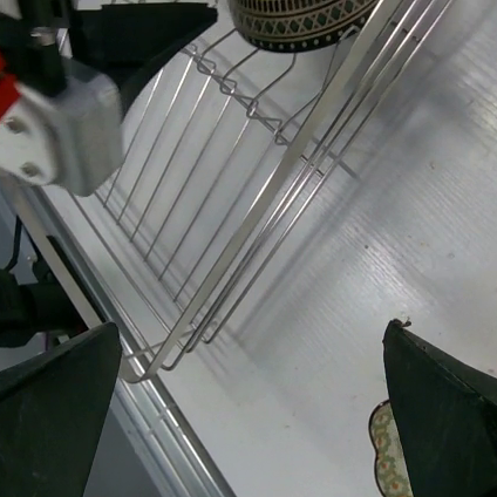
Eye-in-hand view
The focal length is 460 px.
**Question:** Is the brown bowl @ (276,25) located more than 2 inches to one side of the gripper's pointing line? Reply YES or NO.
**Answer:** NO

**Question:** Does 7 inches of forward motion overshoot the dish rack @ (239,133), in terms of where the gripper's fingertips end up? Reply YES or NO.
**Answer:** NO

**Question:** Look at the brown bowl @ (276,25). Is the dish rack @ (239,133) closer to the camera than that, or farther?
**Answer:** farther

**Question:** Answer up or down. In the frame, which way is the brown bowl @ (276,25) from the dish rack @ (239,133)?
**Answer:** up

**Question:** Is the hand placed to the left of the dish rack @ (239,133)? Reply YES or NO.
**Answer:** NO

